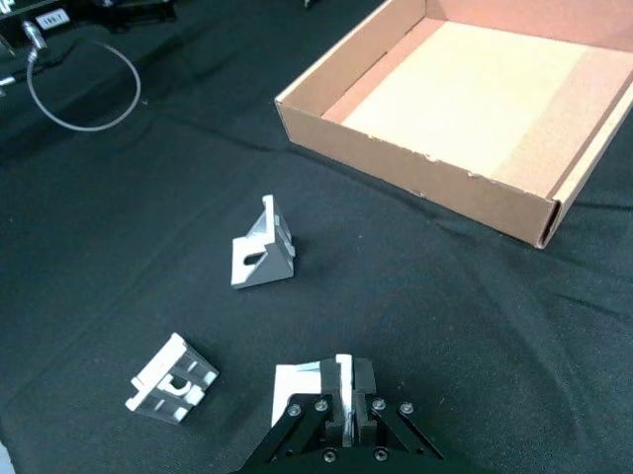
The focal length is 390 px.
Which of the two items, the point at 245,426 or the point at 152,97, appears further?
the point at 152,97

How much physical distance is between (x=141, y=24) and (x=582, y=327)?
0.36m

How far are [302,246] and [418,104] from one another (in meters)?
0.15

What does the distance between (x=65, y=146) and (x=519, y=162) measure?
40.2cm

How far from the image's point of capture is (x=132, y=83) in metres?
0.42

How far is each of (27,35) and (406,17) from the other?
0.31 metres

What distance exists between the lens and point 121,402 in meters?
0.22

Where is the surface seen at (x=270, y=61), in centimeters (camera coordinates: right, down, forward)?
(-4.6, -17.8, 39.2)

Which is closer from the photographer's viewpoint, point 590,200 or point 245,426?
point 245,426

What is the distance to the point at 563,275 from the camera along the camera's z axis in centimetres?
20.5

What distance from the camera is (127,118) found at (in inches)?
15.22

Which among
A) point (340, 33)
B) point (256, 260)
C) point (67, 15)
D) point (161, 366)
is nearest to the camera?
point (161, 366)

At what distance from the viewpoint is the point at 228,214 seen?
282 mm

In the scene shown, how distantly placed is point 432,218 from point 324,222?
0.07m

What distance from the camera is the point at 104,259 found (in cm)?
28.4

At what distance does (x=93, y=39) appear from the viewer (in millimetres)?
501

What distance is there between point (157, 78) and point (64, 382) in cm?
32.1

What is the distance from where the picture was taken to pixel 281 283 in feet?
0.78

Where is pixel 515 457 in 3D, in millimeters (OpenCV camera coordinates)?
(85, 94, 164)

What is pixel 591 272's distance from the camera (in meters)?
0.20

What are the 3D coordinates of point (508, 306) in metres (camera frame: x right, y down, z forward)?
(0.100, 0.036, 0.201)

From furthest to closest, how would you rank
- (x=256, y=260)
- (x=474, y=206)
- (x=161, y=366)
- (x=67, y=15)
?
1. (x=67, y=15)
2. (x=256, y=260)
3. (x=474, y=206)
4. (x=161, y=366)

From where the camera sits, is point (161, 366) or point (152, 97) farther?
point (152, 97)
